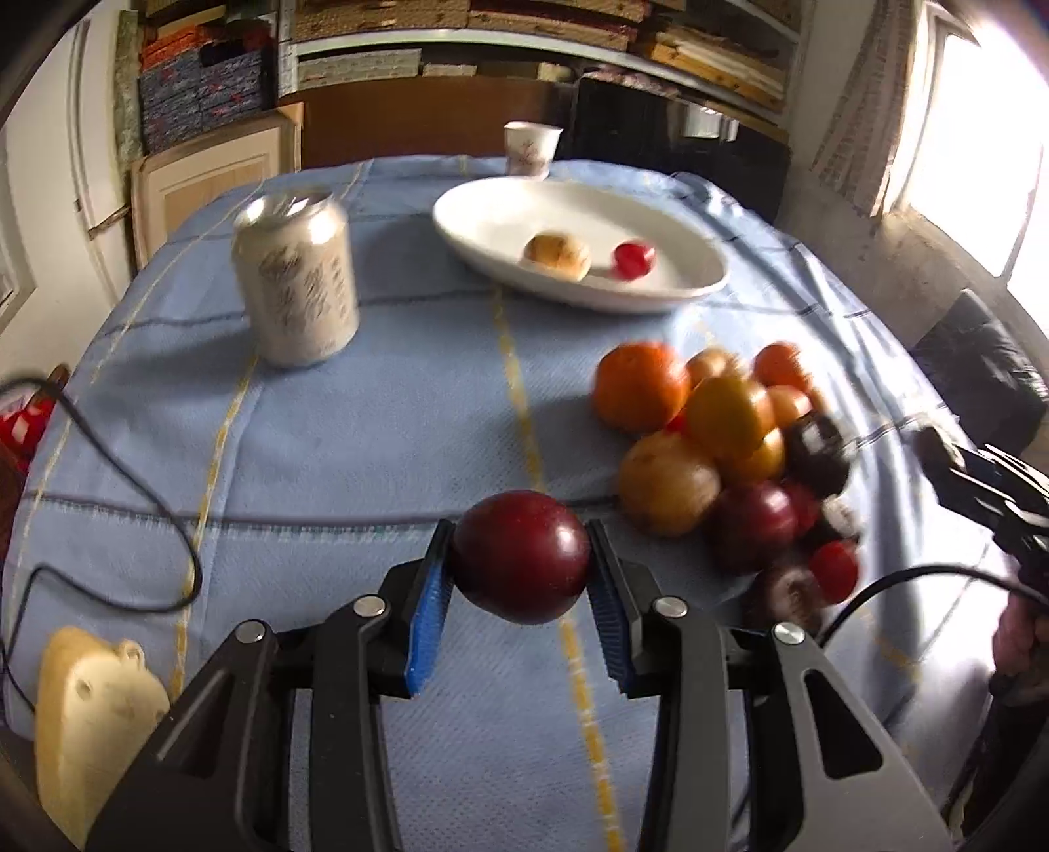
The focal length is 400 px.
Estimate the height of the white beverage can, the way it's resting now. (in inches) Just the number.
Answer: 3.5
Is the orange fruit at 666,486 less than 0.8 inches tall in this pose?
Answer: nope
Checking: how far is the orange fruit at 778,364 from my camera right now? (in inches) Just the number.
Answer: 8.4
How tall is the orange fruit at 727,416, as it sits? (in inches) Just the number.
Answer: 2.3
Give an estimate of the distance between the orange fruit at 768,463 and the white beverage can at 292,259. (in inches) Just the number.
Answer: 9.6
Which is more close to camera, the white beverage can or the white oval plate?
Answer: white beverage can
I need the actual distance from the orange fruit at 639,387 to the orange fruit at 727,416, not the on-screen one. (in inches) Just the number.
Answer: 1.7
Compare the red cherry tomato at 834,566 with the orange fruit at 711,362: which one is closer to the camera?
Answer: red cherry tomato
